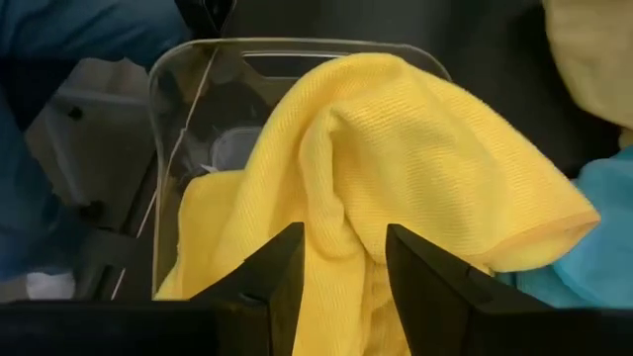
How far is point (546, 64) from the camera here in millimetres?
319

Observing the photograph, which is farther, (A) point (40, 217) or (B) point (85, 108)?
(B) point (85, 108)

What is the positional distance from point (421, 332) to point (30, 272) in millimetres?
774

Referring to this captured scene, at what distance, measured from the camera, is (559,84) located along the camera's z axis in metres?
0.32

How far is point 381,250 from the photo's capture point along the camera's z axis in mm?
173

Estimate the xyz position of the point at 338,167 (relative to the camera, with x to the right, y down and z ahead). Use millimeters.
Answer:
(11, -7, 172)

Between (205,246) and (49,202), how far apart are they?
2.032 feet

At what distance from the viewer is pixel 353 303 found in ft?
0.56

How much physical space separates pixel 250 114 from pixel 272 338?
245 millimetres

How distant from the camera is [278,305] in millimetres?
62

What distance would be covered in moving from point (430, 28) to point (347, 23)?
0.275 ft

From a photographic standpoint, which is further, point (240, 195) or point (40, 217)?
point (40, 217)

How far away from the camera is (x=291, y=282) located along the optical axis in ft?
0.25

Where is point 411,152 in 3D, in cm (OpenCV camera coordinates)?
(4.6, -1.3, 15.6)

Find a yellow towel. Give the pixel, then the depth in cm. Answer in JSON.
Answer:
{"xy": [396, 159], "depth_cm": 15.7}

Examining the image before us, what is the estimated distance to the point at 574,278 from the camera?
0.651ft

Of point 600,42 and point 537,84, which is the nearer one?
point 600,42

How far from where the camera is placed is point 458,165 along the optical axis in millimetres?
157
